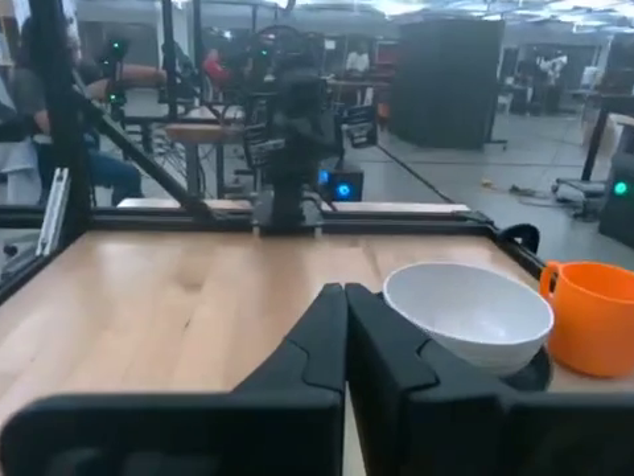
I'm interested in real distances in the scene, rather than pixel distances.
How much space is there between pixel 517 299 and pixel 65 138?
696mm

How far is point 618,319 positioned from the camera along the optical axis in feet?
1.279

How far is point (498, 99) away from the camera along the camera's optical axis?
492.9cm

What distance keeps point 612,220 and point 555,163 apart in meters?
1.564

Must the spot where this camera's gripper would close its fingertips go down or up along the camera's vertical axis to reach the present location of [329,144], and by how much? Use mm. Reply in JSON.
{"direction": "up", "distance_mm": 134}

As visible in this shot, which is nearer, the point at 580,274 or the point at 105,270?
the point at 580,274

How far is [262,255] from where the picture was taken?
2.186ft

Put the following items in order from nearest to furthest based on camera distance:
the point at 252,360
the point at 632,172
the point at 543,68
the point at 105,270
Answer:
the point at 252,360, the point at 105,270, the point at 632,172, the point at 543,68

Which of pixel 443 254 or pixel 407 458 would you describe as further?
pixel 443 254

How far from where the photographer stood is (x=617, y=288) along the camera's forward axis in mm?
439

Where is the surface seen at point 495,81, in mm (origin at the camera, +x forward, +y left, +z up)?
(4842, -2021, 1770)

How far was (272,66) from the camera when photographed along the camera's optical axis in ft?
1.977

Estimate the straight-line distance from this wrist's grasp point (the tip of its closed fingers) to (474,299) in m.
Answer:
0.379

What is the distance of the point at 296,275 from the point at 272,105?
238mm

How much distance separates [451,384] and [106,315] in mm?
509

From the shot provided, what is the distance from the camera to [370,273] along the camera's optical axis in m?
0.625

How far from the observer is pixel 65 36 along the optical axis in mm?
631

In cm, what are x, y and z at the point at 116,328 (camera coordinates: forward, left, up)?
(46.9, 22.3, -10.1)

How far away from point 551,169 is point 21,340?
5106 millimetres

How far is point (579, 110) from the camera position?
475.7 centimetres

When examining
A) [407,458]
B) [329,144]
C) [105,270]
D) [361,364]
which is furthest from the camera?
[105,270]

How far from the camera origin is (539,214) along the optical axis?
367.1cm

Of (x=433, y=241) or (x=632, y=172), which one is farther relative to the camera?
(x=632, y=172)

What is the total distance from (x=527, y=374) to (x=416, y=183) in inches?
148.88

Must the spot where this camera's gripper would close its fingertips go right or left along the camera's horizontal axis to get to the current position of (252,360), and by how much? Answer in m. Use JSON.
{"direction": "left", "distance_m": 0.073}

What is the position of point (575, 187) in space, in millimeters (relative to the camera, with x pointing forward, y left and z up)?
(3927, -2357, 465)

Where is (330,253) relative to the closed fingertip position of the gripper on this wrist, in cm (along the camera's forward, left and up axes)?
(57.4, -1.4, -0.6)
